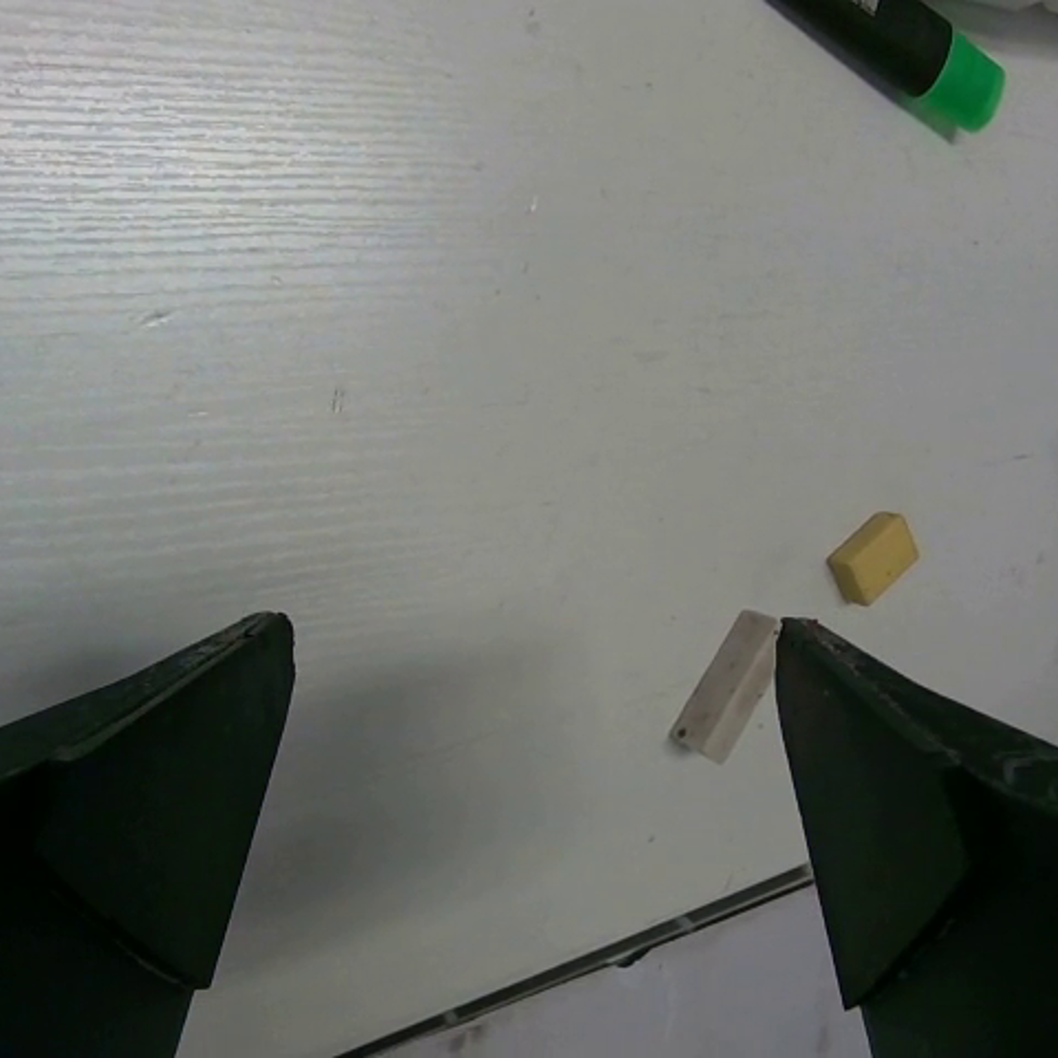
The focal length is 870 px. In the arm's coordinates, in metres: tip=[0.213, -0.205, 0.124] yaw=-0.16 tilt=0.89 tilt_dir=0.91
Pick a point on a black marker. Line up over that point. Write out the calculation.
Black marker: at (909, 42)
Where the gripper would land: (344, 550)
Offset right in the image: about 0.194 m
Offset up in the image: about 0.165 m
Image right, in the arm's axes = (cos(yaw), sin(yaw)) = (cos(-0.16), sin(-0.16)) = (0.987, -0.159)
Image up, in the arm's axes = (-sin(yaw), cos(yaw)) = (0.159, 0.987)
Move = offset right * image right + offset up * image up = 0.194 * (0.987, -0.159) + 0.165 * (0.159, 0.987) = (0.218, 0.132) m
New position = tip + move = (0.213, -0.205) + (0.218, 0.132) = (0.431, -0.073) m
Length of the move = sqrt(0.218^2 + 0.132^2) = 0.255 m
Already lined up (within 0.02 m)? 0.255 >= 0.02, so no
